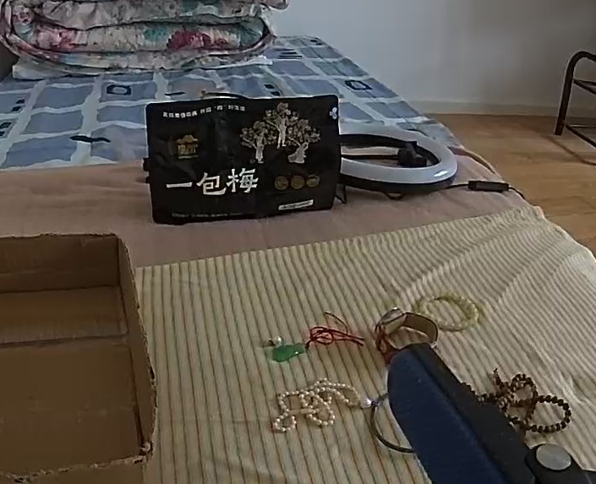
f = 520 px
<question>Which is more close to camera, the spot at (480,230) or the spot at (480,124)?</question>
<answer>spot at (480,230)</answer>
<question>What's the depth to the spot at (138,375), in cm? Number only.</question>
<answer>37.6</answer>
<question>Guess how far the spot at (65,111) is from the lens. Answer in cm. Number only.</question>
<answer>95.6</answer>
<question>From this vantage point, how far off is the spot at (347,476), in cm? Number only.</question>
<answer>35.1</answer>
